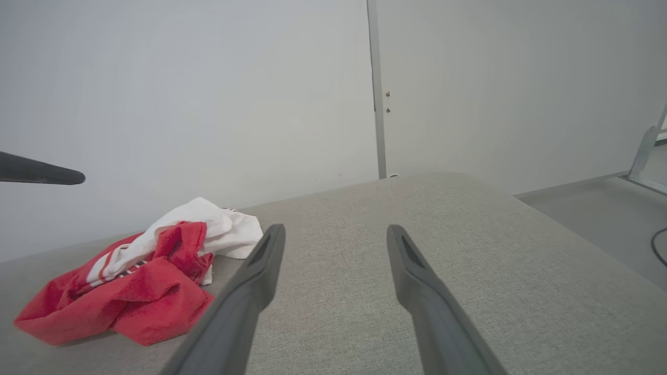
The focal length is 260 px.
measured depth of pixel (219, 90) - 20.4in
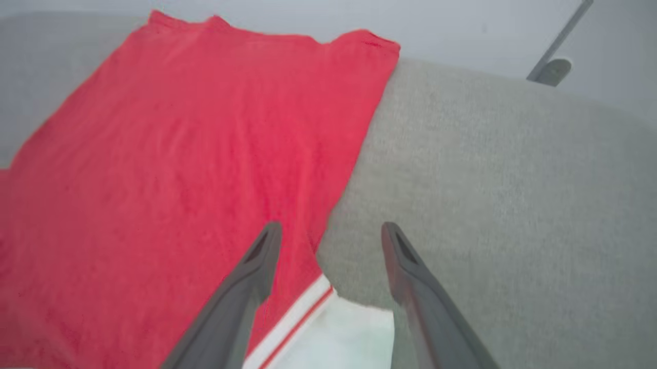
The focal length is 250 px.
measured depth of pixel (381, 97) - 10.8in
